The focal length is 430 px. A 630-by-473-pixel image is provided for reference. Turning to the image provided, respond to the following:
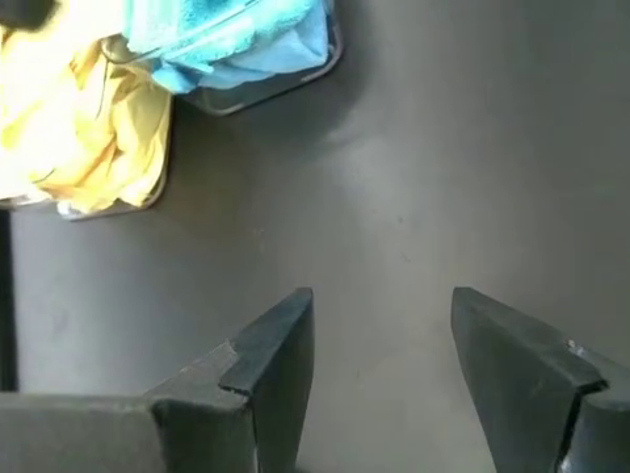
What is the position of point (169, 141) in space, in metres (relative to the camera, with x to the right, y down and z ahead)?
(-0.140, -0.093, 0.426)

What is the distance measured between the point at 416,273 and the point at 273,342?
234 mm

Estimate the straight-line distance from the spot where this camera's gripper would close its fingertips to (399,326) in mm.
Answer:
194

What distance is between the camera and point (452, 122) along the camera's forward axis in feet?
1.015

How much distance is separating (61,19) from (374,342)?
0.338 metres

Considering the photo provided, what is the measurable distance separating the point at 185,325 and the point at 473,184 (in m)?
0.260

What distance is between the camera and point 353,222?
325mm

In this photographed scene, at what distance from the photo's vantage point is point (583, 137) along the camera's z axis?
0.268 m

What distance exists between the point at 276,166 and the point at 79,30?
0.175 meters

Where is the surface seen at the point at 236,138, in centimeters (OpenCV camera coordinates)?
(-7.0, -8.8, 39.3)

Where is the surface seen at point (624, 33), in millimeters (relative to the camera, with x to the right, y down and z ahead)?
(209, -137, 272)

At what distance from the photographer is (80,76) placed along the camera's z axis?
330mm

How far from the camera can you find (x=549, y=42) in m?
0.292

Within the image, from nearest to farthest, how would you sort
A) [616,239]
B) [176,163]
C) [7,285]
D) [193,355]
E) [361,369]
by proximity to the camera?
[616,239] → [361,369] → [193,355] → [176,163] → [7,285]

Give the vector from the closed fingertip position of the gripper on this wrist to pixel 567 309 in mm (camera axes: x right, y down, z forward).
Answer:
(138, 25, 142)

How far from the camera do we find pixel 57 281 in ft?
1.476

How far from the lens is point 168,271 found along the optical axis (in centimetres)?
39.2

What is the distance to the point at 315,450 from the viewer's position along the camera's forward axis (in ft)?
0.980

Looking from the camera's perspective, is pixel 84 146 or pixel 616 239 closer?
pixel 616 239

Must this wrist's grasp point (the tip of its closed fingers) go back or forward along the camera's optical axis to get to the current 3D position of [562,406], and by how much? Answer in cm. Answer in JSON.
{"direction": "back", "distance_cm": 5.1}

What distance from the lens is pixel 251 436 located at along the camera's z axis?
0.061 metres

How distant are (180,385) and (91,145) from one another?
1.209 ft

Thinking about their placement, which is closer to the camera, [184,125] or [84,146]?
[84,146]

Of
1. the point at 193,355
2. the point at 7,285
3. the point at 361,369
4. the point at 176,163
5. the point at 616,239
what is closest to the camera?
the point at 616,239

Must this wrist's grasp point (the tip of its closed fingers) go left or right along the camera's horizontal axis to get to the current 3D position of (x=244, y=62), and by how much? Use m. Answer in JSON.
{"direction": "left", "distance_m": 0.072}

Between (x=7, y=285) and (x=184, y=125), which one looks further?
(x=7, y=285)

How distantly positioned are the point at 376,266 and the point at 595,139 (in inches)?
6.65
